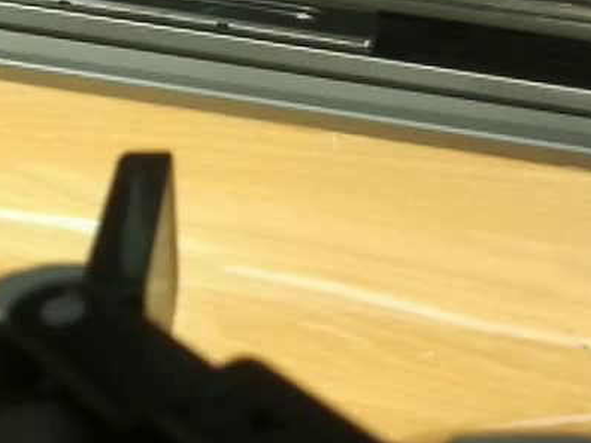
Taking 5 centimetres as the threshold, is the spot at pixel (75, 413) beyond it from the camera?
yes
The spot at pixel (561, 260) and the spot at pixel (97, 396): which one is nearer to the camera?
the spot at pixel (97, 396)
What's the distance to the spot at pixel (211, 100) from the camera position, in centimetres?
approx. 41.0 centimetres
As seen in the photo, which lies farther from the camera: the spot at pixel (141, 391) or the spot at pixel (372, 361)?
the spot at pixel (372, 361)
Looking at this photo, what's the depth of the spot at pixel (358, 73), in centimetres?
approx. 43.4 centimetres
